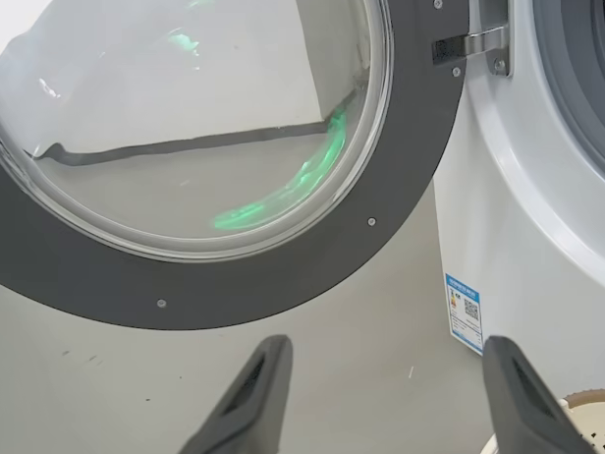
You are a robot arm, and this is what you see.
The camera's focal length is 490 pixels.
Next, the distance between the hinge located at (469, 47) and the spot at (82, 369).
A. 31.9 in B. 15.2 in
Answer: A
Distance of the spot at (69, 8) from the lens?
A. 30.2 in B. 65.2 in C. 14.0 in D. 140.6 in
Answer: C
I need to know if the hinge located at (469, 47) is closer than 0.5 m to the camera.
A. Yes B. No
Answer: A
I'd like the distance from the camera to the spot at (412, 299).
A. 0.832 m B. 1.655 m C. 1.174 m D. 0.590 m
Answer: A
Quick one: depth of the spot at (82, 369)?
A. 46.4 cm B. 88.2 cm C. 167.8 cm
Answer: B
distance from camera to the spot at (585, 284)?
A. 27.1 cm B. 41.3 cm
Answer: B
